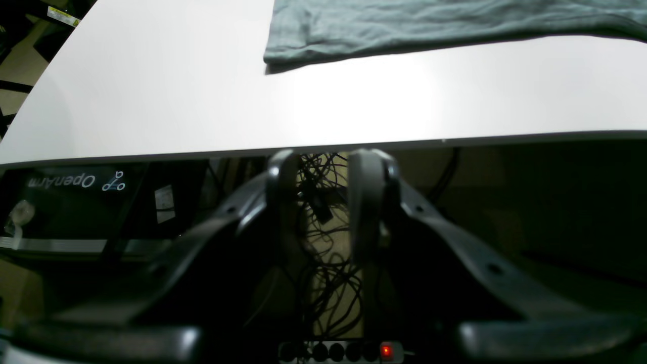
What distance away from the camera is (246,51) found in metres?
0.22

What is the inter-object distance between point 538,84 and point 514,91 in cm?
1.5

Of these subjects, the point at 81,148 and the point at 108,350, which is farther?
the point at 81,148

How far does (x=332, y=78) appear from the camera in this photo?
0.19m

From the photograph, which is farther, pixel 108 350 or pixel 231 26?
pixel 231 26

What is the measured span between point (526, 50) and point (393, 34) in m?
0.09

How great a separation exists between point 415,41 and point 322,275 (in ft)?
2.41

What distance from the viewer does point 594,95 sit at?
0.506 ft

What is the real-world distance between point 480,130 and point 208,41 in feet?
0.75

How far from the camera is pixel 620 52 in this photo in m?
0.17

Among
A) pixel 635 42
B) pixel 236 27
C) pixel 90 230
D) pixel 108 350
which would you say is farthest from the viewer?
pixel 90 230

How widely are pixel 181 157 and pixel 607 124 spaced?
254 mm

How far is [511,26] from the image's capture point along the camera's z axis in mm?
183

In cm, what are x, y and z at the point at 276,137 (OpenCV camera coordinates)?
(-3.3, -3.0, 17.5)

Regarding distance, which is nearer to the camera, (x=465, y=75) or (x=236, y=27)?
(x=465, y=75)

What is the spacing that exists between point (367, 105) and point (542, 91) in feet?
0.34

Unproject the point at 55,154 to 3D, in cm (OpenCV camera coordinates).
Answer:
(-20.1, -2.2, 19.9)

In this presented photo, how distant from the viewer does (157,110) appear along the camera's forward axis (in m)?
0.20

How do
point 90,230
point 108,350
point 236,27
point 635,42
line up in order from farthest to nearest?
point 90,230
point 236,27
point 635,42
point 108,350

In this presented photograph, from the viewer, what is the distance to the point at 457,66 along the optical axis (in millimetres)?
179

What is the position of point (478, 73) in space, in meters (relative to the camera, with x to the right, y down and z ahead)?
(0.095, -0.071, 0.174)

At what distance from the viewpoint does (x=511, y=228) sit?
0.79 meters

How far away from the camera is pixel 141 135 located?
7.70 inches
